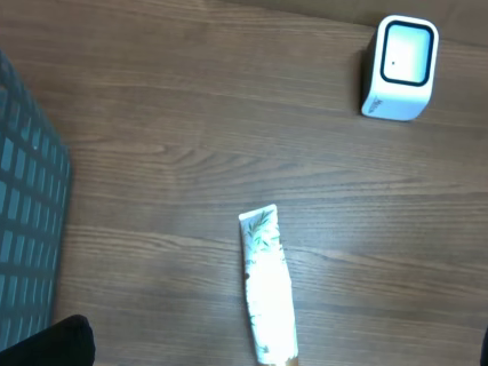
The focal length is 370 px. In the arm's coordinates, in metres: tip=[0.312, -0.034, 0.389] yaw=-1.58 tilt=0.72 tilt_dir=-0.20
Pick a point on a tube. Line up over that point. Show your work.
Tube: pixel (269, 288)
Spot straight below the gripper: (229, 307)
Offset right in the image ≈ 0.045 m
Offset up in the image ≈ 0.023 m
Image right, in the arm's axes = (cos(yaw), sin(yaw)) = (cos(-1.58), sin(-1.58)) = (-0.009, -1.000)
Image up, in the arm's axes = (-sin(yaw), cos(yaw)) = (1.000, -0.009)
Move = offset right × image right + offset up × image up = 0.045 × (-0.009, -1.000) + 0.023 × (1.000, -0.009) = (0.023, -0.045) m
Goal = tip + move = (0.312, -0.034) + (0.023, -0.045) = (0.335, -0.079) m
Distance to move = √(0.023² + (-0.045)²) = 0.051 m
Lined up before moving (within 0.02 m)? 0.051 ≥ 0.02, so no
